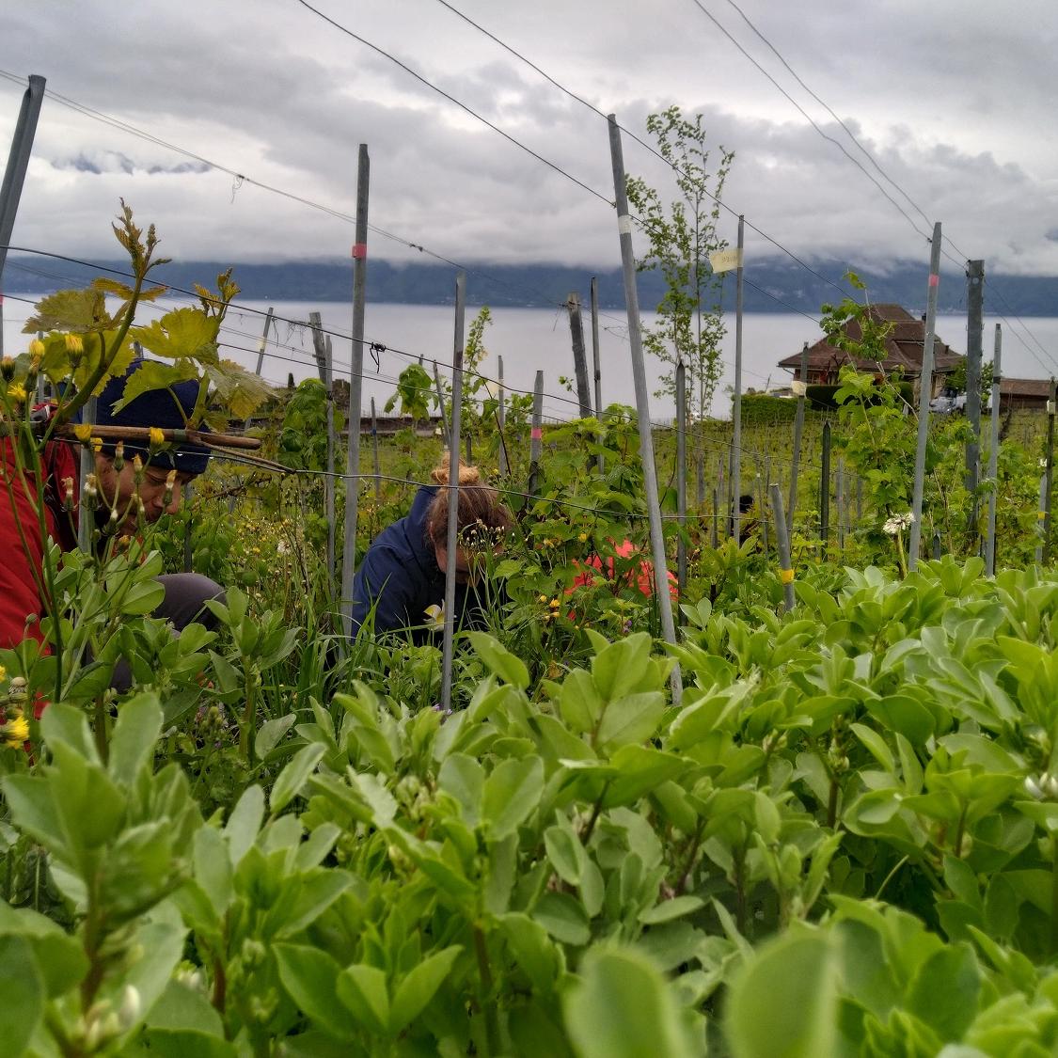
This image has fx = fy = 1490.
closer to camera: the blue knit hat at 152,417 or the person in blue jacket at 424,560?
Answer: the blue knit hat
What's the range from the camera to pixel 106,879?
Answer: approximately 1.56 m
Could you tell me how far apart the blue knit hat at 152,417 and the person in blue jacket at 424,560 really are?
Answer: approximately 1.34 m
What distance separates pixel 628,573 from the camera?
Answer: approximately 3.92 m
